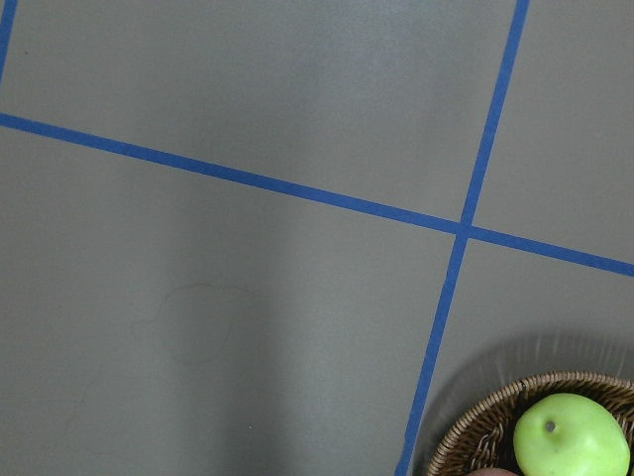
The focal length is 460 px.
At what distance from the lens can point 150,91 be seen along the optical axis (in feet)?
1.22

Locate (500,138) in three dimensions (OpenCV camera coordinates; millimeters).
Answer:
(149, -80, 372)

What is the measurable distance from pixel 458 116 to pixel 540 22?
0.10 metres

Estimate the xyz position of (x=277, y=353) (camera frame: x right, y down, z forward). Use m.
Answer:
(-0.033, 0.098, 0.383)

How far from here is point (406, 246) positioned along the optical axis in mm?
378

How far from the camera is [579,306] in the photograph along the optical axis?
380 millimetres

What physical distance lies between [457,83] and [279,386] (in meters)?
0.29

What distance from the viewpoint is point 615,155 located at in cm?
37.3

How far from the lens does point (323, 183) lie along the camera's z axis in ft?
1.23

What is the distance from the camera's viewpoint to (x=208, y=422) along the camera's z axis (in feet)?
1.27

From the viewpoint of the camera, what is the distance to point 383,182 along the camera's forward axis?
0.37 metres

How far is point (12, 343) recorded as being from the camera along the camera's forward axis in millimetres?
382

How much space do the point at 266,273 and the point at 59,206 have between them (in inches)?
7.04

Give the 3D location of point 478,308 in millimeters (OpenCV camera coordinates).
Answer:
(135, 60, 380)

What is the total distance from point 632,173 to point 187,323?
38.7 cm

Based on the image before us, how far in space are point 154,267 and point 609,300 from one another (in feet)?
1.25

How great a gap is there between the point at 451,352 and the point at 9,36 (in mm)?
445

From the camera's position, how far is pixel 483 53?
36.8 cm
